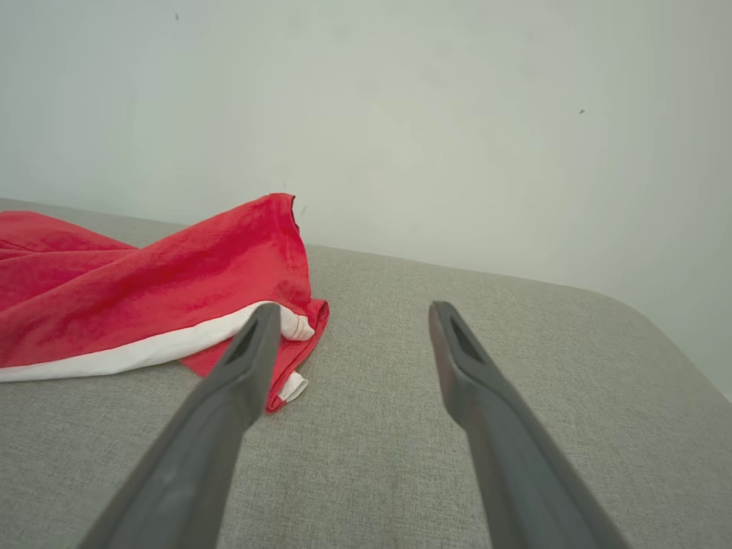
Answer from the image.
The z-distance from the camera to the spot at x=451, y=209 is 577 millimetres.
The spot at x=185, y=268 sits 282 millimetres from the camera.
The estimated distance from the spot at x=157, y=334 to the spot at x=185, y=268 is 56 millimetres.
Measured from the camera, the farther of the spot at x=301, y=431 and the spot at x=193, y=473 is the spot at x=301, y=431.
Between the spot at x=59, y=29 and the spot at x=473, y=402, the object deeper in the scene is the spot at x=59, y=29.
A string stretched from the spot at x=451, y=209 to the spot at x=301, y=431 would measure 435 millimetres.
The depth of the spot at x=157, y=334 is 249 millimetres.
